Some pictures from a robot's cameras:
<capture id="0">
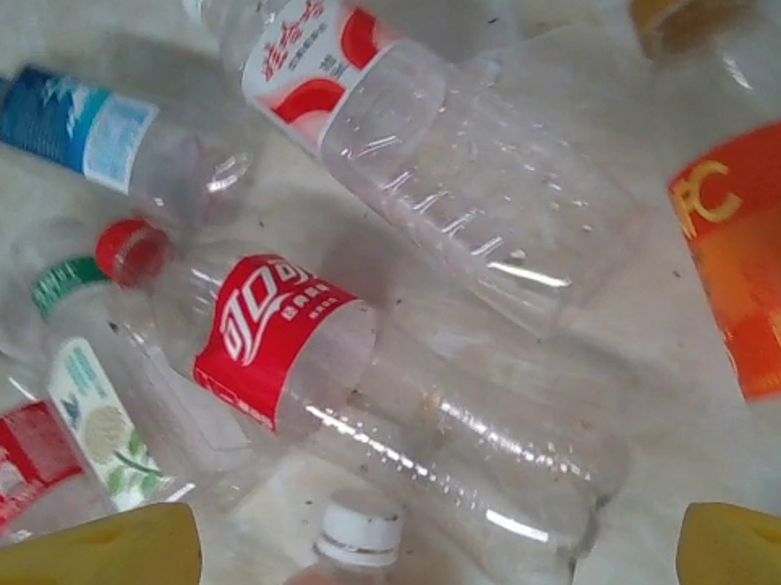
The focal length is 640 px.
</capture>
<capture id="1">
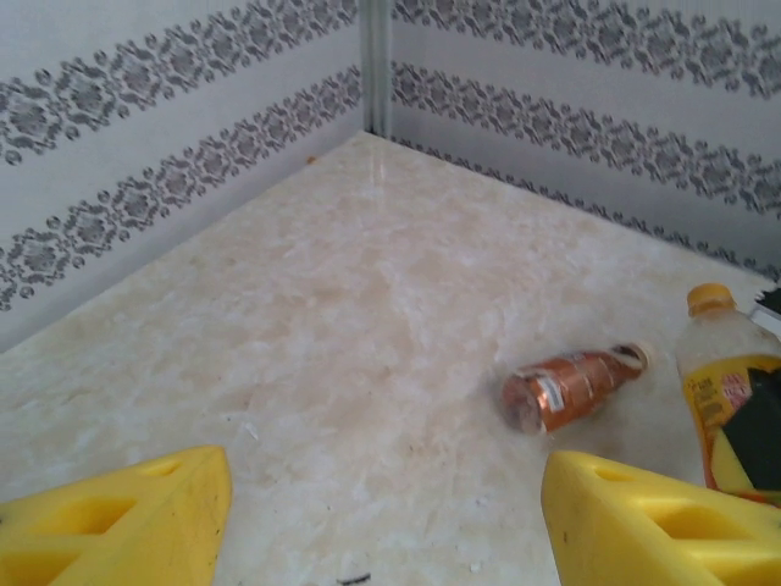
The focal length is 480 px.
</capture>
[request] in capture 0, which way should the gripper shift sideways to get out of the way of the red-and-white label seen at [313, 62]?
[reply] Right
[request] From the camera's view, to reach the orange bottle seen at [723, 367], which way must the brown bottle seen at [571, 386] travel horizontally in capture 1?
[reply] Right
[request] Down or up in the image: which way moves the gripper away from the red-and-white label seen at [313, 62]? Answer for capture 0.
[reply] Down
